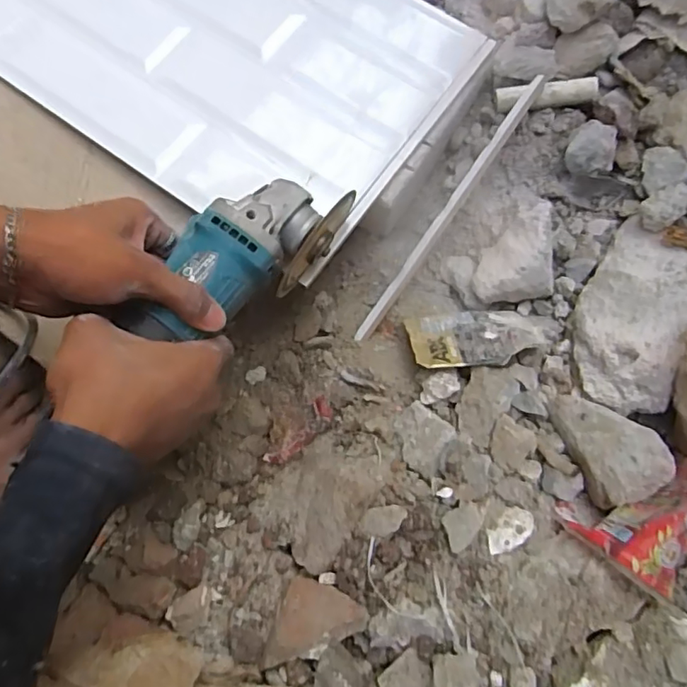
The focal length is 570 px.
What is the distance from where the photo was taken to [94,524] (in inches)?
12.08

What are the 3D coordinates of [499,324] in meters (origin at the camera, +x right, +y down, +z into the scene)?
(0.128, -0.016, 0.470)

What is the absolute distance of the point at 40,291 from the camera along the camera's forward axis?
344 mm

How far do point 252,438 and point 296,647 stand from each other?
166mm

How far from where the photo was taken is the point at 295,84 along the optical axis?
20.22 inches

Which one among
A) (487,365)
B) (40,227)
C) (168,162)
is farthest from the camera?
(168,162)

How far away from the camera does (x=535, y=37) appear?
527 millimetres

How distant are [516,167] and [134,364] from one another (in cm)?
39.9

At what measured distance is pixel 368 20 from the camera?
0.526m

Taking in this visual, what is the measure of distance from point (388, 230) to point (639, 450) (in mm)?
297

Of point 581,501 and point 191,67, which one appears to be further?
point 191,67

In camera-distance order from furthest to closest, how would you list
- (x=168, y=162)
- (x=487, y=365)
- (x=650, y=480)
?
1. (x=168, y=162)
2. (x=487, y=365)
3. (x=650, y=480)

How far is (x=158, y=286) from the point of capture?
1.167 feet

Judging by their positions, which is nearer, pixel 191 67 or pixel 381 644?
pixel 381 644

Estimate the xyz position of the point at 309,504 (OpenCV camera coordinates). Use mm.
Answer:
(-26, 123, 440)

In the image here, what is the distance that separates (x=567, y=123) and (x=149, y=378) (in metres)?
0.434

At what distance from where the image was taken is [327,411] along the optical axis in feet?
1.593

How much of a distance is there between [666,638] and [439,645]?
0.435 ft

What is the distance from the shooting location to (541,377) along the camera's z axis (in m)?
0.468

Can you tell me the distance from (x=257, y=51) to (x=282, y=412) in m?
0.333

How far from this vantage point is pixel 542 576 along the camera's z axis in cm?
36.0

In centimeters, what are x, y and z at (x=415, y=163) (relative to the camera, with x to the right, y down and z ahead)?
(6.4, -16.0, 50.2)
